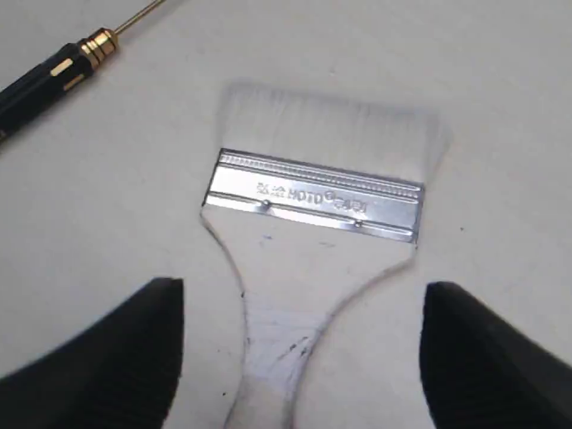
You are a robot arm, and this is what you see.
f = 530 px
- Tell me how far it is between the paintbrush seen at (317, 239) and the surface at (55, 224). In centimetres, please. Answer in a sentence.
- The real-world distance between the paintbrush seen at (317, 239) and the surface at (55, 224) is approximately 11.8 cm.
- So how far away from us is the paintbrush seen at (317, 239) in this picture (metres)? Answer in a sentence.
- The z-distance from the camera to the paintbrush seen at (317, 239) is 0.231 m.
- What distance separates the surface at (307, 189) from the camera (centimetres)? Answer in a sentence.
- The surface at (307, 189) has a depth from the camera of 24.0 cm.
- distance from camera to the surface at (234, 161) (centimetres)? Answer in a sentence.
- The distance from the camera to the surface at (234, 161) is 24.8 cm.
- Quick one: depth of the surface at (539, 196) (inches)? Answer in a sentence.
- From where the picture was taken, the surface at (539, 196) is about 9.2 in away.
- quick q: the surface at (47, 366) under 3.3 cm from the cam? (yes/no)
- no
